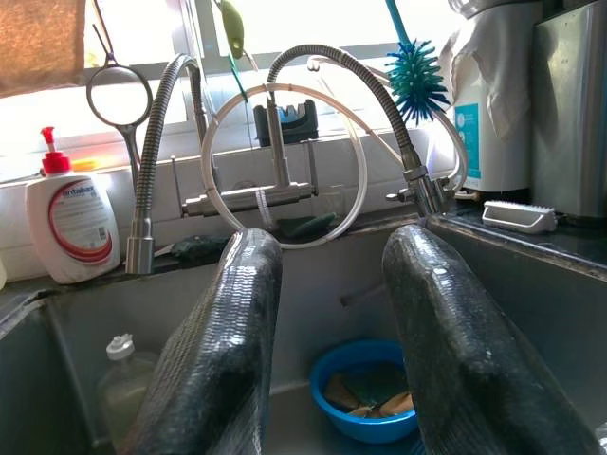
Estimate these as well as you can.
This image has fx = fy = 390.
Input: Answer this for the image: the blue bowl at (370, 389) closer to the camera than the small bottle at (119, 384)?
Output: no
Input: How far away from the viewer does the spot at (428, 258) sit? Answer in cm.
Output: ~8.0 centimeters
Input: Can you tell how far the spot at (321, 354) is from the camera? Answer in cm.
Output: ~57.2 centimeters
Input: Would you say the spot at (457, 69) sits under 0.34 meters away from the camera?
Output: no
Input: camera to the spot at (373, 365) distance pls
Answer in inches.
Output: ~21.6 inches
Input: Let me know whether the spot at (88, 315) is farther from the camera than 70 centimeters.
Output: no
